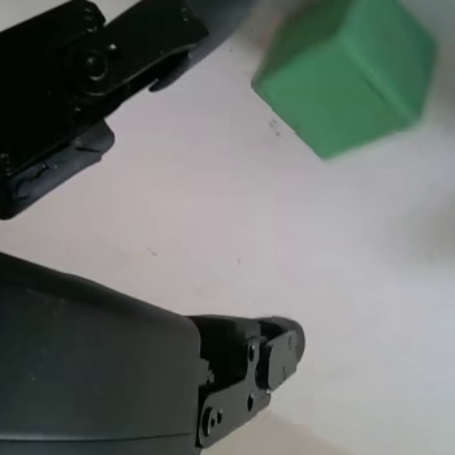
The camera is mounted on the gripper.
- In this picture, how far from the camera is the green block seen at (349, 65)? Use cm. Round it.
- Approximately 19cm.
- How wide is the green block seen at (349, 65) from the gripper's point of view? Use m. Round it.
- Approximately 0.06m.
